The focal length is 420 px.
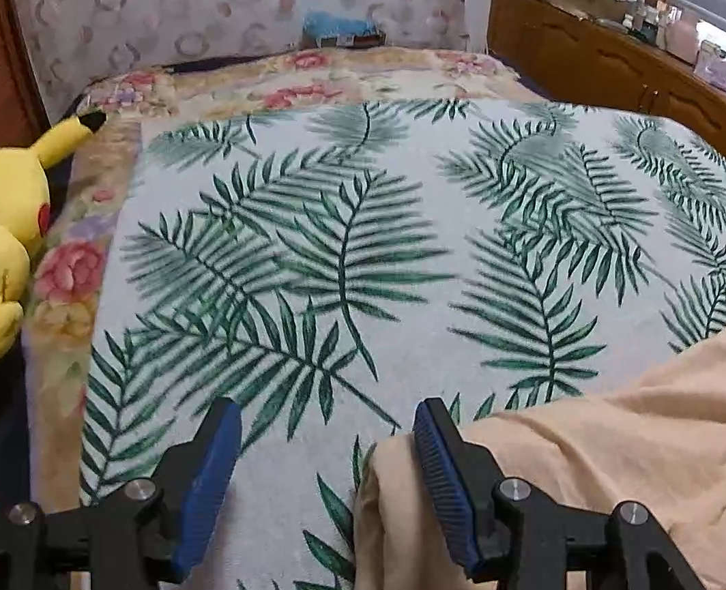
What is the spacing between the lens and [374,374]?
16.5 cm

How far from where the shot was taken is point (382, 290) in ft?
0.642

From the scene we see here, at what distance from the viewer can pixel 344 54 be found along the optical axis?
1.218 meters

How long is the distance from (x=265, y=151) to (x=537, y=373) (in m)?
0.225

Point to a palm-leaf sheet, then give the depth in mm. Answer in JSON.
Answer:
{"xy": [369, 257], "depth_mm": 209}

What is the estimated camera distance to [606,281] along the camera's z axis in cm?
21.0

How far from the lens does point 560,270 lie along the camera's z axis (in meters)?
0.212

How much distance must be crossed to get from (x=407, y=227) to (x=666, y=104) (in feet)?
5.039

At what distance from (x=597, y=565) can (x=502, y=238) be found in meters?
0.186

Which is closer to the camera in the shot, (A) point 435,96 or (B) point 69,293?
(B) point 69,293

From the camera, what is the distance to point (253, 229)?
0.222 meters

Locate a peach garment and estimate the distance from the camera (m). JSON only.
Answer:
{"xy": [642, 462], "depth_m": 0.121}

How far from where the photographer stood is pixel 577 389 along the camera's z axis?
163mm

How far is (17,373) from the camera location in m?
0.366

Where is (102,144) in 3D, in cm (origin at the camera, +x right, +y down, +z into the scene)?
(-57.2, -33.9, 75.8)

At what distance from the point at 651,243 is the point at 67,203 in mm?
790

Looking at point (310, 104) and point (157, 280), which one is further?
point (310, 104)

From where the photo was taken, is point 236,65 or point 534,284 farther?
point 236,65

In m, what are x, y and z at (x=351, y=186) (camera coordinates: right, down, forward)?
(-0.006, -0.066, 0.252)
